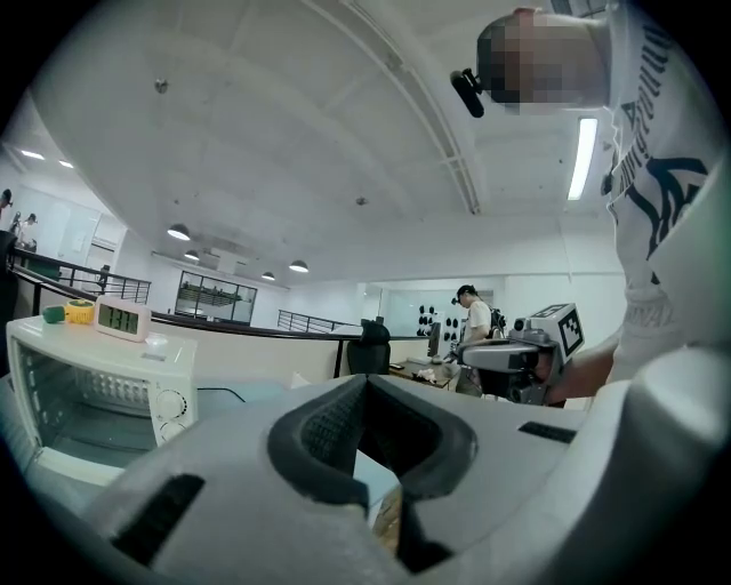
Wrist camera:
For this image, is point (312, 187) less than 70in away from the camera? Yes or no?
No
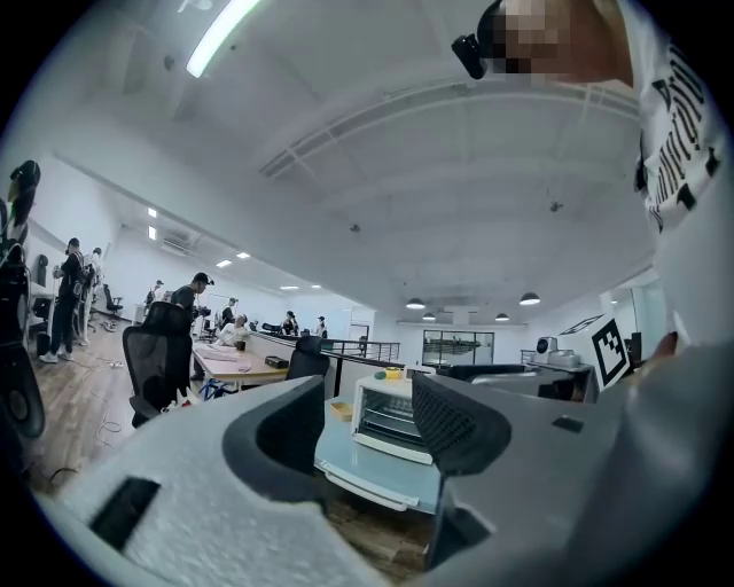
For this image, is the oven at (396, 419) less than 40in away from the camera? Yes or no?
Yes
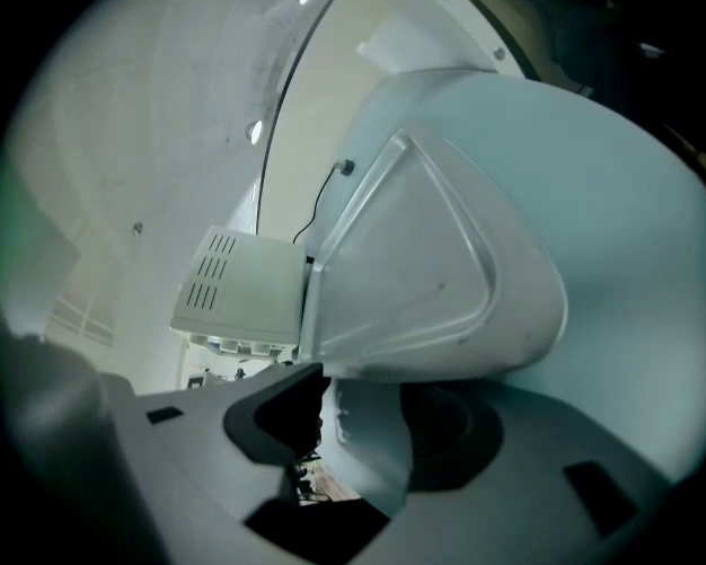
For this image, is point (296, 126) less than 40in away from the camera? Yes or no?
Yes
